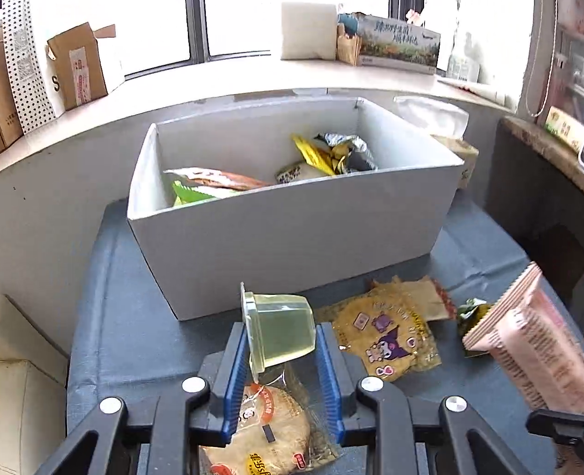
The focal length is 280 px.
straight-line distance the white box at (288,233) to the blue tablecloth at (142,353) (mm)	168
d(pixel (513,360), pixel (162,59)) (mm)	1036
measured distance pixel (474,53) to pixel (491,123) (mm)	265
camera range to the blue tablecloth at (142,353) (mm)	212
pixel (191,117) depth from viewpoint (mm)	314
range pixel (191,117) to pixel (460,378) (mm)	404
